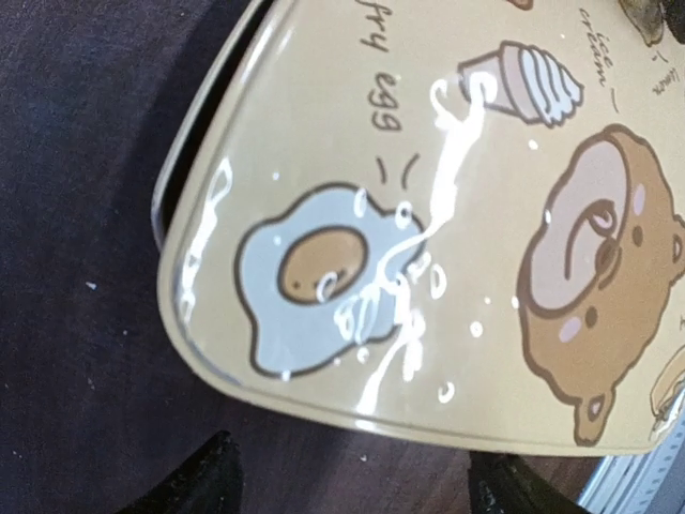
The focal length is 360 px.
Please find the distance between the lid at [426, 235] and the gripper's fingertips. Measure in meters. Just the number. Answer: 0.066
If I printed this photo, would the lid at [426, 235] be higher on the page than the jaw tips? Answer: yes
